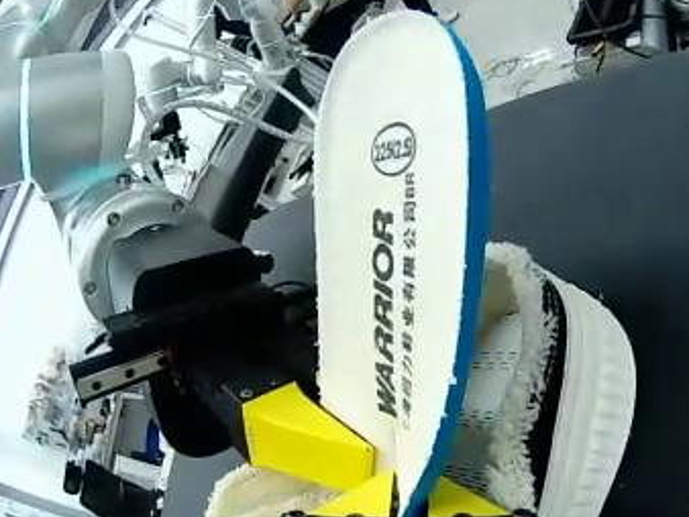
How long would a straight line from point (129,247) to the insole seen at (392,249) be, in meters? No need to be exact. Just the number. 0.17
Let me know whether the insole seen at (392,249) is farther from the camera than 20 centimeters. No.
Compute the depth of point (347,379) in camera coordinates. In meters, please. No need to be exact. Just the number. 0.12
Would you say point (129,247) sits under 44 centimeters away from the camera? Yes.
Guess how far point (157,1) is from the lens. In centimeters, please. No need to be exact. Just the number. 400
